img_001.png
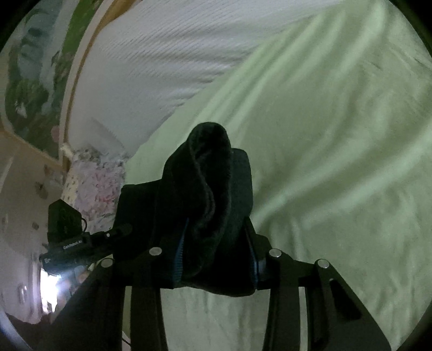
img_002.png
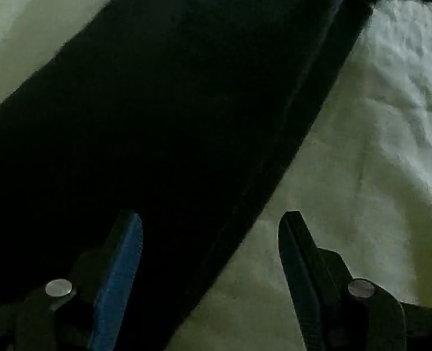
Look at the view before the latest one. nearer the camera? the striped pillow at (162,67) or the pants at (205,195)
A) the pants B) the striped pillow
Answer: A)
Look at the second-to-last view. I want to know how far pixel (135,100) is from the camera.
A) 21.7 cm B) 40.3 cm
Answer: B)
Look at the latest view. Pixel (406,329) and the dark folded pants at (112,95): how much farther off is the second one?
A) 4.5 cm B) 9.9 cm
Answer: B)
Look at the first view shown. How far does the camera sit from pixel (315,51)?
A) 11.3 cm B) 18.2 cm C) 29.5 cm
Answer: B)
